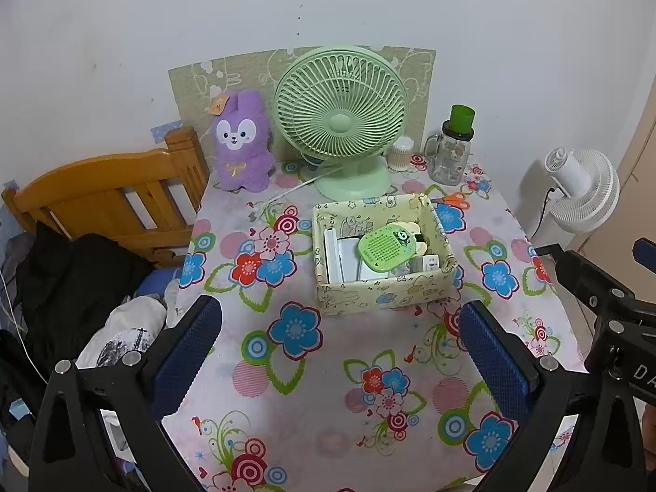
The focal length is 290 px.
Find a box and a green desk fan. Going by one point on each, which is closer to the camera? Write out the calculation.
Box: pixel (354, 217), depth ≈ 47.7 cm
Green desk fan: pixel (341, 100), depth ≈ 38.9 cm
Compare the depths: 38.9 < 47.7
Answer: green desk fan
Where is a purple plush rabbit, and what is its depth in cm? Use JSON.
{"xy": [241, 130], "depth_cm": 54.9}
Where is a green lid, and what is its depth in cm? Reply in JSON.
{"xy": [463, 115], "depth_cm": 51.5}
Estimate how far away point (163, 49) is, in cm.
44.7
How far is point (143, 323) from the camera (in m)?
0.530
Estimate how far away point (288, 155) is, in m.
0.700
